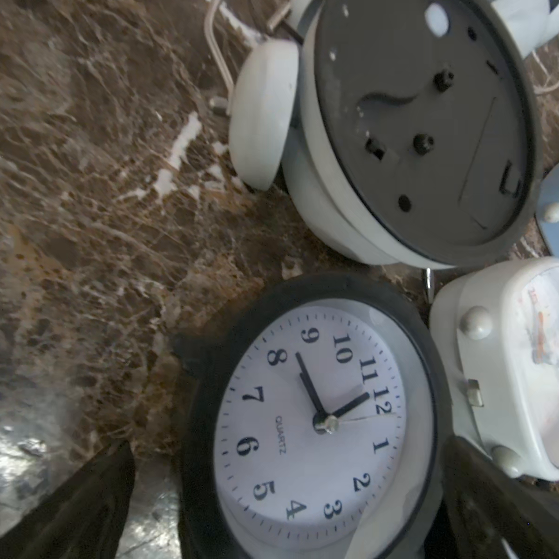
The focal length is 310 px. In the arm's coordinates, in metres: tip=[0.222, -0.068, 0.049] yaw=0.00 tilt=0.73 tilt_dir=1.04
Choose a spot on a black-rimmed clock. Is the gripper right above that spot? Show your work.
Black-rimmed clock: pixel (321, 415)
Where the gripper would land: (274, 445)
Error right in the picture ≈ 0.017 m
Error up in the picture ≈ 0.007 m
Picture right, in the arm's axes = (cos(yaw), sin(yaw)) = (cos(0.00), sin(0.00)) = (1.000, 0.000)
Picture up, in the arm's axes = (-sin(yaw), cos(yaw)) = (0.000, 1.000)
Move = error right × picture right + error up × picture up = 0.017 × (1.000, 0.000) + 0.007 × (0.000, 1.000) = (0.017, 0.007) m
New position = tip + move = (0.222, -0.068) + (0.017, 0.007) = (0.239, -0.061) m
Distance to move = √(0.017² + 0.007²) = 0.018 m
Lined up (within 0.02 m)? 0.018 < 0.02, so yes
